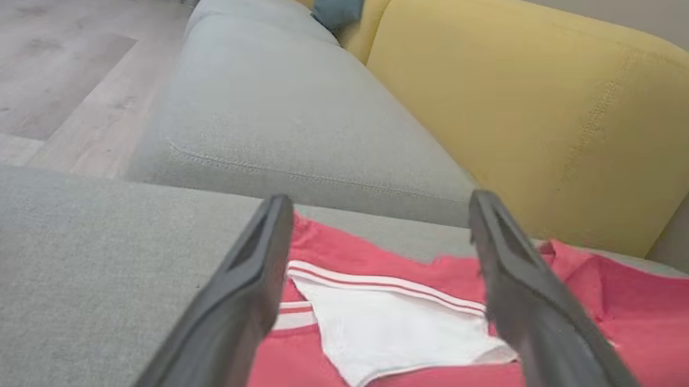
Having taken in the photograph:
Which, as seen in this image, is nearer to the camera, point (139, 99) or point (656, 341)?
point (656, 341)

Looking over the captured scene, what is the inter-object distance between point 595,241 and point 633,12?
1.908ft

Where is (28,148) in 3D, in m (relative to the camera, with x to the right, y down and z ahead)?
(-0.751, -0.108, 1.110)

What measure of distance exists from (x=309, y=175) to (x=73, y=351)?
42.2 cm

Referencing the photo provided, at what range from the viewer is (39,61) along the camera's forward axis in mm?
1592

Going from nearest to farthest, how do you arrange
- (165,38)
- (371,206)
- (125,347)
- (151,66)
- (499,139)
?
(125,347)
(371,206)
(499,139)
(151,66)
(165,38)

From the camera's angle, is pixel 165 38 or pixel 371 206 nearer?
pixel 371 206

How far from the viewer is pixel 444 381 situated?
0.868 ft

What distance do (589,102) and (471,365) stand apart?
549mm

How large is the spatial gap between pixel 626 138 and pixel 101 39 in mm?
2116

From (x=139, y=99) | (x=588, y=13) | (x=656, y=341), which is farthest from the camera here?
(x=139, y=99)

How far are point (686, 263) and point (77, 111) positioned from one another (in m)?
1.552

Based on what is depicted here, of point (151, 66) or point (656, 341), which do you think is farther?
point (151, 66)

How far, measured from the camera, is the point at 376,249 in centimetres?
39.1

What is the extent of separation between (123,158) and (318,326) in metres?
1.052

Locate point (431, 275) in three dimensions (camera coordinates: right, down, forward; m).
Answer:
(0.073, 0.068, 0.376)

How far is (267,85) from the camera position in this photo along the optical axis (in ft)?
2.821

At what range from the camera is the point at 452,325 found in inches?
13.23

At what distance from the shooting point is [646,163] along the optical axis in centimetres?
69.8

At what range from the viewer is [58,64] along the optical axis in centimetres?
161.7

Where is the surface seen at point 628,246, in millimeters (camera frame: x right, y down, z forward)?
(516, 98, 789)

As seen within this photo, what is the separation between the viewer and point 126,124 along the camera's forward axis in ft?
4.472

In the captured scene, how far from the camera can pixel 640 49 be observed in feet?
2.120
